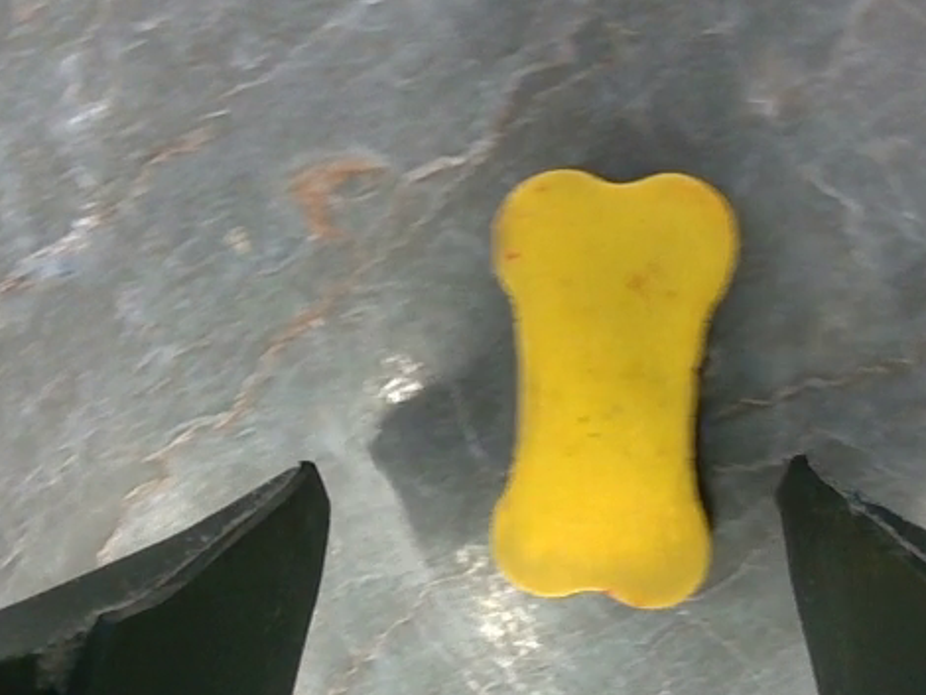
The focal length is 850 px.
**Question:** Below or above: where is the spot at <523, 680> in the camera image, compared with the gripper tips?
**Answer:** below

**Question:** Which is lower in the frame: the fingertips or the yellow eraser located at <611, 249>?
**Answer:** the fingertips

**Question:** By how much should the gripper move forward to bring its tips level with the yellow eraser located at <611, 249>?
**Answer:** 21mm

